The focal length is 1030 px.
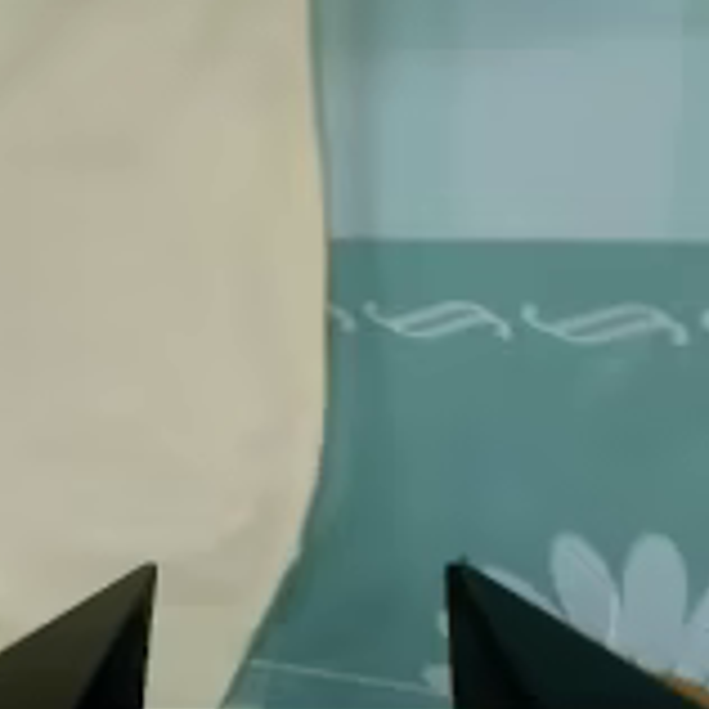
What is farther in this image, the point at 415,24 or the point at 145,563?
the point at 145,563

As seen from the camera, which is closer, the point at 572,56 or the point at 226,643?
the point at 572,56

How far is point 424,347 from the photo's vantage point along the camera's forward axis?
0.804 ft

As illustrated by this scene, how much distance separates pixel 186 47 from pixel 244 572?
14.6 cm

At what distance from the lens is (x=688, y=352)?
0.738 feet

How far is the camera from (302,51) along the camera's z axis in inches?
8.73

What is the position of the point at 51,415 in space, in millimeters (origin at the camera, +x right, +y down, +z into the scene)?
(-88, 18, 294)

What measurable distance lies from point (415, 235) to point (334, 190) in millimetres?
21

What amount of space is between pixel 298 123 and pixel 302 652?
157 millimetres

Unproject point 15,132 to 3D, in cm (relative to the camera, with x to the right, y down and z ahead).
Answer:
(-8.4, -5.5, 25.4)

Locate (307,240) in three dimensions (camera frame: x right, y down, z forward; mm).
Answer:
(-11, -27, 242)

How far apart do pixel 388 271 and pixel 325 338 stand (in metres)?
0.025

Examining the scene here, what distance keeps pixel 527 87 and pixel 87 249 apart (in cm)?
11.9

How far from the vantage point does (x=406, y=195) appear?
229 millimetres

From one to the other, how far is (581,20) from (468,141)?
0.105 feet

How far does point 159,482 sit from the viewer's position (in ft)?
0.960

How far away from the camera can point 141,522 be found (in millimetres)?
302

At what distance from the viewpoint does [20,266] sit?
27.3 cm

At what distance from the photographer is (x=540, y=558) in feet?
0.856

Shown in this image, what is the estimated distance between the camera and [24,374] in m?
0.291

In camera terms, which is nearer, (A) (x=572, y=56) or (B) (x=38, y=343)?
(A) (x=572, y=56)
